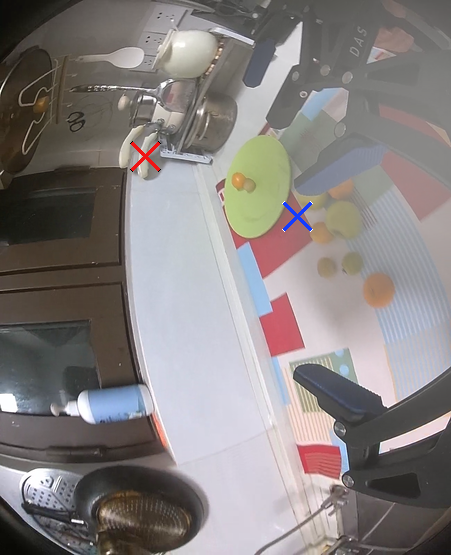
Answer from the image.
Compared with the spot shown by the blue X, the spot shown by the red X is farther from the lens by 9.7 cm.
